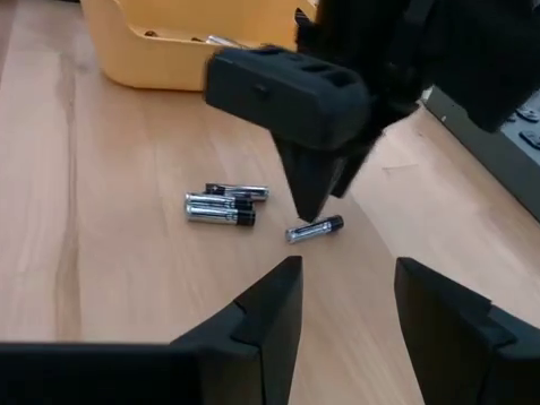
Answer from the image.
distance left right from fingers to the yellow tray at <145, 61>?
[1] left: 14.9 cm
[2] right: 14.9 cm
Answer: 1
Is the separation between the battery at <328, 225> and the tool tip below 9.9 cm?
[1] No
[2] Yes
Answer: 1
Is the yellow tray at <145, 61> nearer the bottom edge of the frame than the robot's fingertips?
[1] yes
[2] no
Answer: 2
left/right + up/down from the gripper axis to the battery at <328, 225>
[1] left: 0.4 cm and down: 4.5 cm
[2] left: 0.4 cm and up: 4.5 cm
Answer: 1
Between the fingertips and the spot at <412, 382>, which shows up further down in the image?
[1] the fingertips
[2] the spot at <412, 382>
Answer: 2
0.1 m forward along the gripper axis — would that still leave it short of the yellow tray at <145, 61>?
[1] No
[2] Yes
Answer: 2
